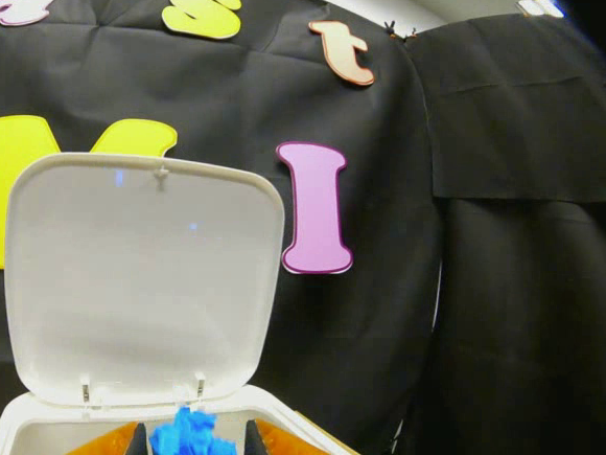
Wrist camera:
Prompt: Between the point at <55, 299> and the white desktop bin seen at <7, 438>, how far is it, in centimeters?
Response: About 10.8 cm.

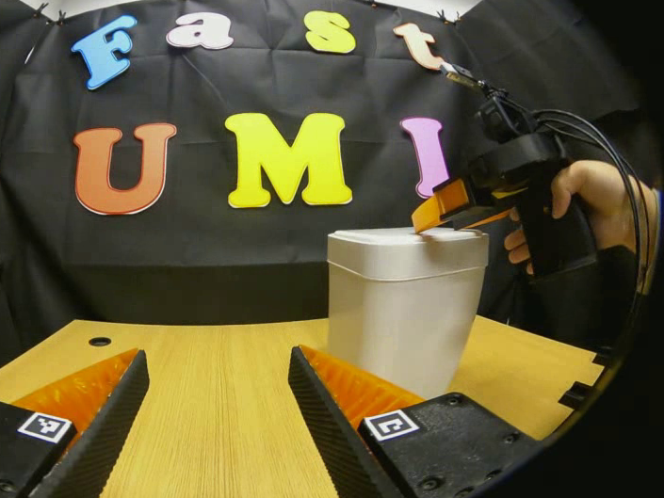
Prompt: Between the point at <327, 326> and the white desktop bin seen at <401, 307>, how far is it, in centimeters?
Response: About 42.2 cm.

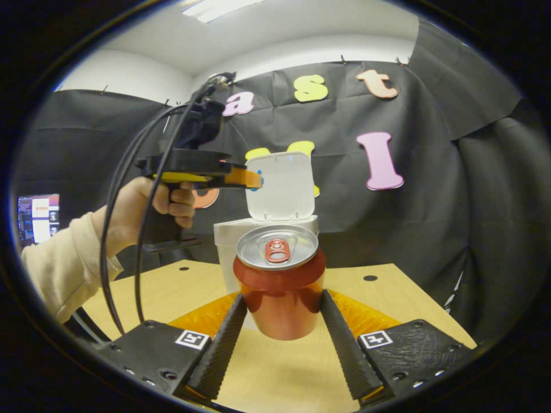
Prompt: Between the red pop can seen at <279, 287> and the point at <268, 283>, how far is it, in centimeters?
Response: About 0.7 cm.

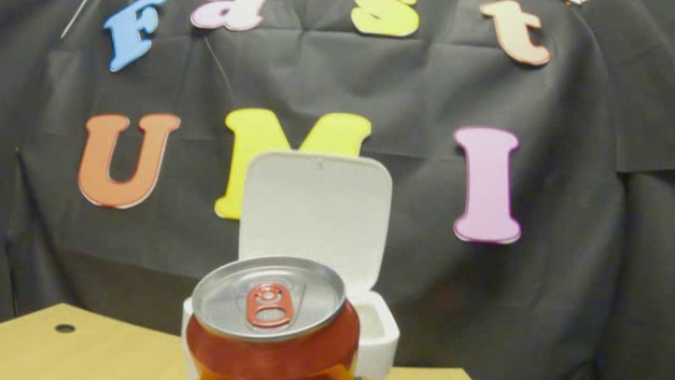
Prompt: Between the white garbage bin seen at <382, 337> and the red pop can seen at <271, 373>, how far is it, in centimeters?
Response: About 21.1 cm.

